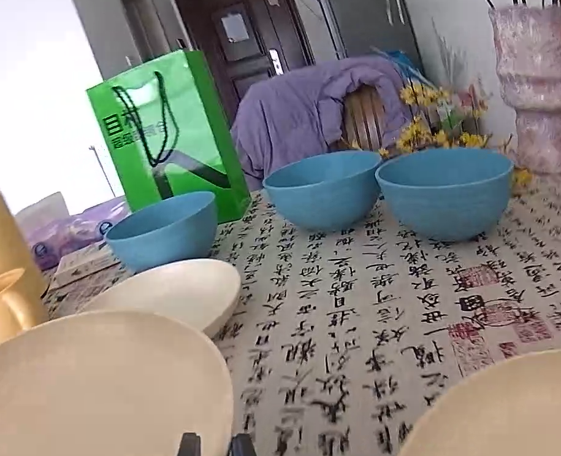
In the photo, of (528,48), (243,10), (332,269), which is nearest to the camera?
(332,269)

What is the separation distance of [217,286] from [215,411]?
30.3cm

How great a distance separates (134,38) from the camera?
133.64 inches

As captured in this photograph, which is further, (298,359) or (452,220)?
(452,220)

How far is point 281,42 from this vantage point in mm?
4634

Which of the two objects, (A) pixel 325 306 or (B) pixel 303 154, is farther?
(B) pixel 303 154

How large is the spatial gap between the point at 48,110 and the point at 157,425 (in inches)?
122.28

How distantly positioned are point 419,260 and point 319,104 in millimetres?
928

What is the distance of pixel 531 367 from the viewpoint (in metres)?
0.228

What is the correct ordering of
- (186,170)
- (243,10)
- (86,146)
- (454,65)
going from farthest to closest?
(243,10)
(86,146)
(454,65)
(186,170)

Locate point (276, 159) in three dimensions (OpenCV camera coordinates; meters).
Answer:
(-0.007, -0.194, 1.293)

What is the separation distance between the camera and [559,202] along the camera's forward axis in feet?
1.566

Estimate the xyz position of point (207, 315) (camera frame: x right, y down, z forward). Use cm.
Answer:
(-7.0, 8.3, 42.9)

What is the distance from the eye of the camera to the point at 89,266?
646mm

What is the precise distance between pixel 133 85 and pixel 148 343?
0.533 metres

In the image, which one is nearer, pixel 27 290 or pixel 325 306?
pixel 325 306

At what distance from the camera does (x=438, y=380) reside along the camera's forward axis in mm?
272

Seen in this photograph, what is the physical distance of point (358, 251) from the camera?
18.91 inches

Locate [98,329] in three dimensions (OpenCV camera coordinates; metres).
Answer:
(-0.089, 0.048, 0.208)

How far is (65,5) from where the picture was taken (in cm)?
248.2

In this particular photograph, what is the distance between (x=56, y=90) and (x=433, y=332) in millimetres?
3024

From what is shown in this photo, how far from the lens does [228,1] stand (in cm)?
450.5

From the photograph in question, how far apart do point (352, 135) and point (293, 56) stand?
3772 mm
